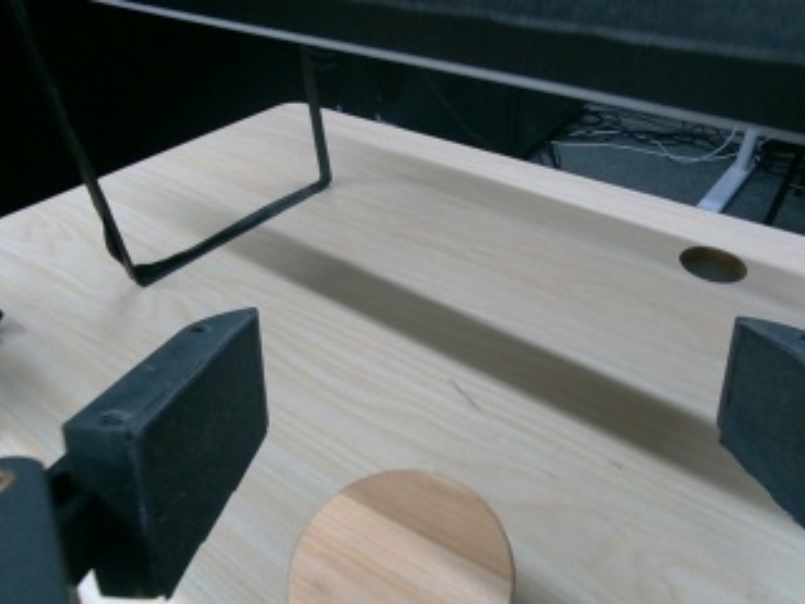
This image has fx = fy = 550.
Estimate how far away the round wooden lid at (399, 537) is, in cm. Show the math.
Actual span ≈ 6.2 cm
Edge pixels: (303, 537), (504, 537)
Span in the image = 504 − 303 = 201 px
Depth = focal length × actual span ÷ span in the image = 550 × 6.2 ÷ 201 = 17.0 cm
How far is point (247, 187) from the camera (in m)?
0.530
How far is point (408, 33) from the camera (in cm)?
15.5
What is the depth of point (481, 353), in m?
0.351
